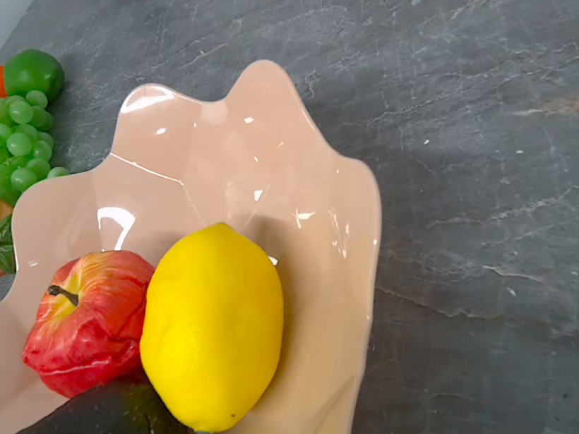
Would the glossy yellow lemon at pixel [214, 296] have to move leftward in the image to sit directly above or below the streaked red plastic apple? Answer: yes
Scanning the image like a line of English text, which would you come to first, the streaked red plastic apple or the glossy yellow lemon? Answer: the streaked red plastic apple
